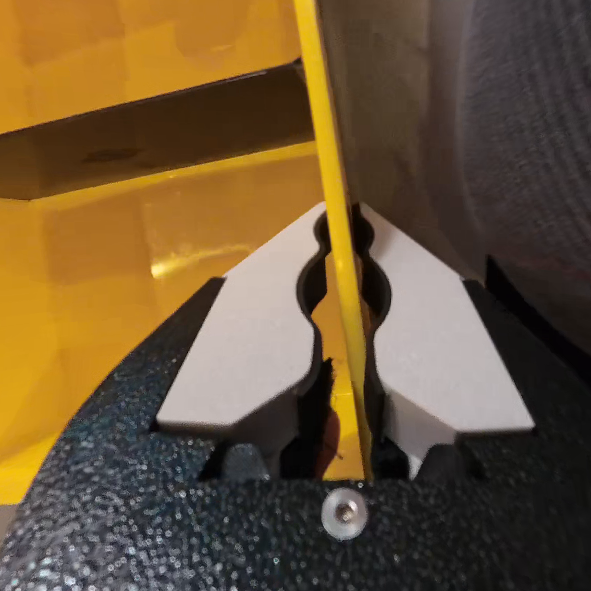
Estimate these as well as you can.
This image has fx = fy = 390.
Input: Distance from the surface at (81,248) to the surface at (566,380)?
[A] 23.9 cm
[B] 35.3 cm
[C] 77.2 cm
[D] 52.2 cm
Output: A
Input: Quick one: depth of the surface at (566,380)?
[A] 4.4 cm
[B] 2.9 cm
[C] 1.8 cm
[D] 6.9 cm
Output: D
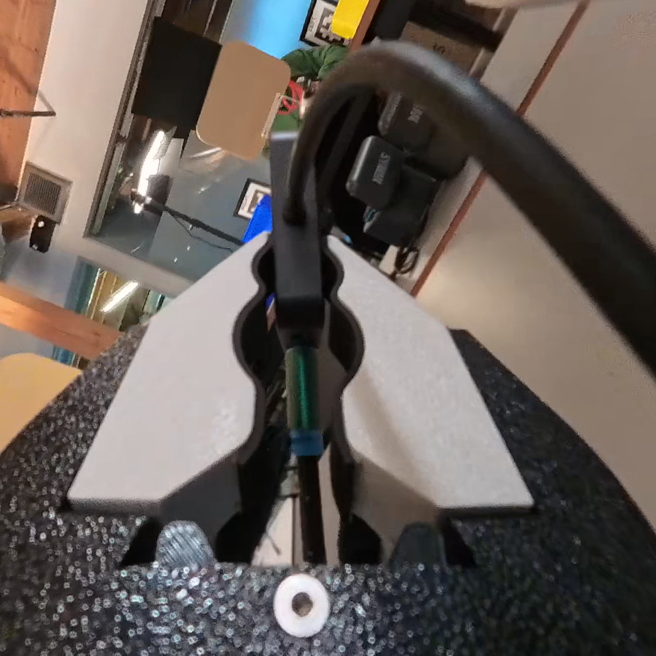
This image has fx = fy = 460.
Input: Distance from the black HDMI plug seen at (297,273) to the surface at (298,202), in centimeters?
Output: 1.9 cm
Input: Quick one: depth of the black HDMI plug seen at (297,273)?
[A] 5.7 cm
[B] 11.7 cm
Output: B
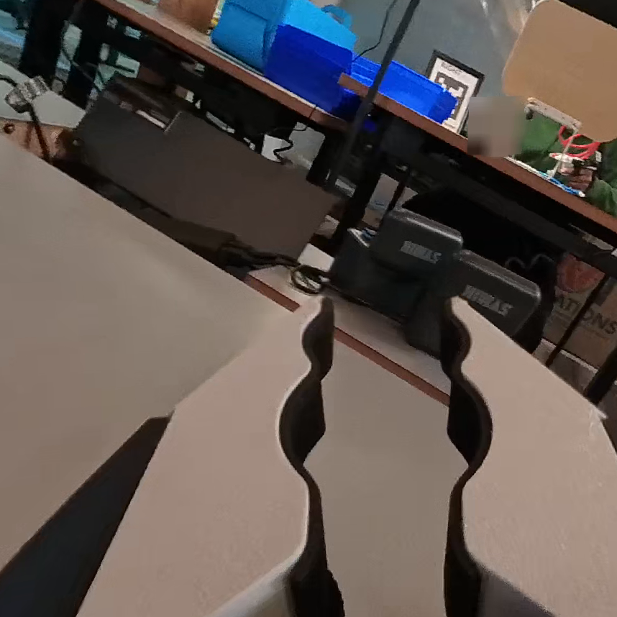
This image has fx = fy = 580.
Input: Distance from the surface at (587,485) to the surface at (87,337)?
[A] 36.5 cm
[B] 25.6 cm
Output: B
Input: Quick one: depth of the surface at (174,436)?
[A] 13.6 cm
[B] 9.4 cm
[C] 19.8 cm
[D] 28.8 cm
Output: B
